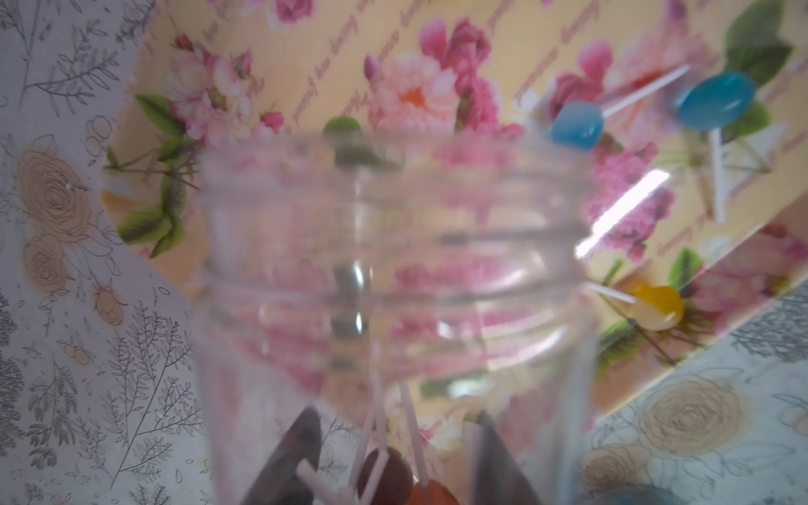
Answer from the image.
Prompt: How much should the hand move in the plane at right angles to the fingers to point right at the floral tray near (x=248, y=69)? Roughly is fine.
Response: Left: 0.05m, up: 0.10m.

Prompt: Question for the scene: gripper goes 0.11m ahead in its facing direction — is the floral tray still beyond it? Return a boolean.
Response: False

